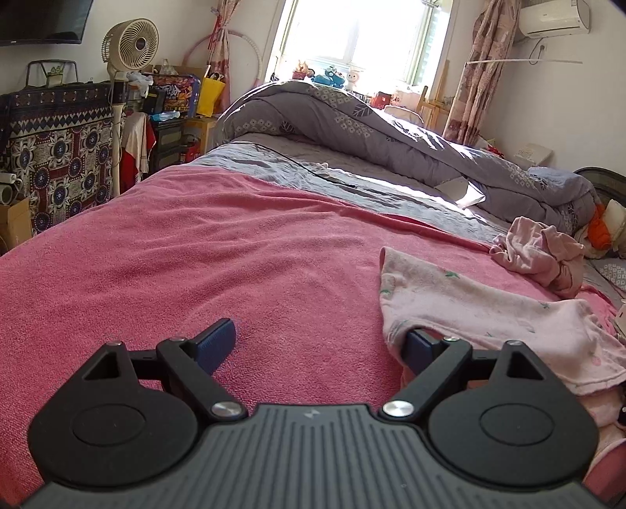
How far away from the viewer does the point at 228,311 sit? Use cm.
18.4 centimeters
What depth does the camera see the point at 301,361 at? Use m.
0.170 meters
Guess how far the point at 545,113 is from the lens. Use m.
1.546 meters
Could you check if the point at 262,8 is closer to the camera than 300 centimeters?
yes
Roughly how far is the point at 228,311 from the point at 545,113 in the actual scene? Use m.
2.564 meters
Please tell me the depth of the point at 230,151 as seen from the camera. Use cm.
63.8 centimeters
